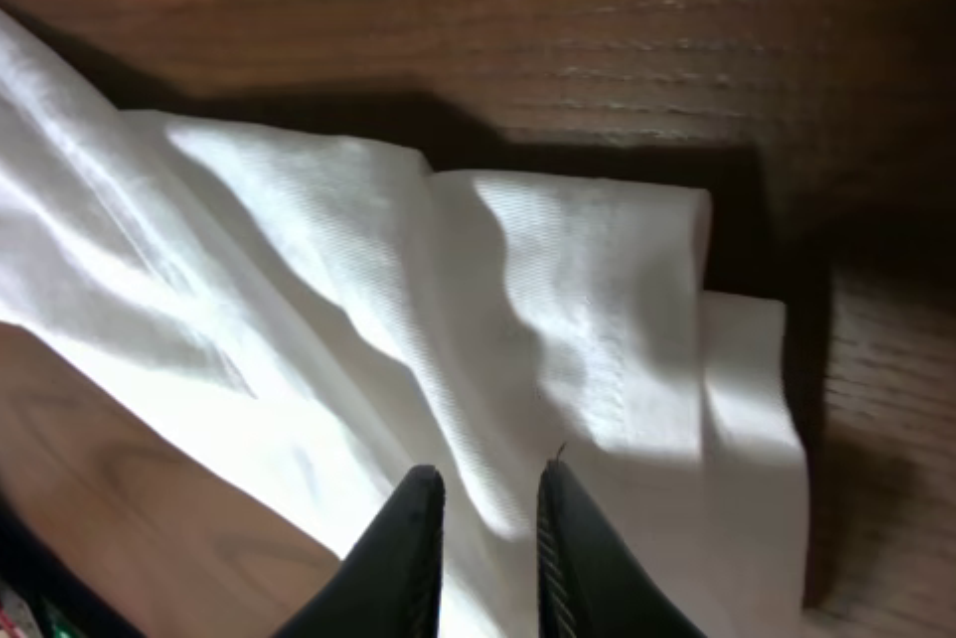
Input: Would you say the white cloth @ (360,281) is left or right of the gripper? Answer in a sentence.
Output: Compared with the jaws, the white cloth @ (360,281) is off to the left.
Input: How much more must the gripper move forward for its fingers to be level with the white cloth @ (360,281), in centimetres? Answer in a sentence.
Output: The gripper's remaining advance to be level with the white cloth @ (360,281) is 5 centimetres.
